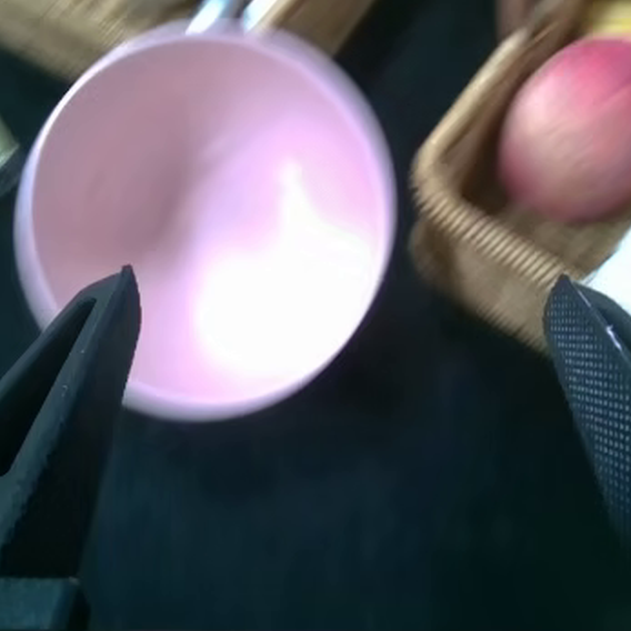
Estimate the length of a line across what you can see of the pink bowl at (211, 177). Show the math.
Actual span ≈ 15.0 cm
Opposite edges: (72, 89), (346, 340)
Apparent span = √((346 − 72)² + (340 − 89)²) = 372 px
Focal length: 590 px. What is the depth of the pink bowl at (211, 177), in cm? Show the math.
Depth = focal length × actual span ÷ apparent span = 590 × 15.0 ÷ 372 = 23.8 cm
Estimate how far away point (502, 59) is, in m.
0.24
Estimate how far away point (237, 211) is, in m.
0.26
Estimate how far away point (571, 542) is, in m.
0.25
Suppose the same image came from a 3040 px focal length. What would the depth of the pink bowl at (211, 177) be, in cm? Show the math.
Depth = focal length × actual span ÷ apparent span = 3040 × 15.0 ÷ 372 = 122.6 cm
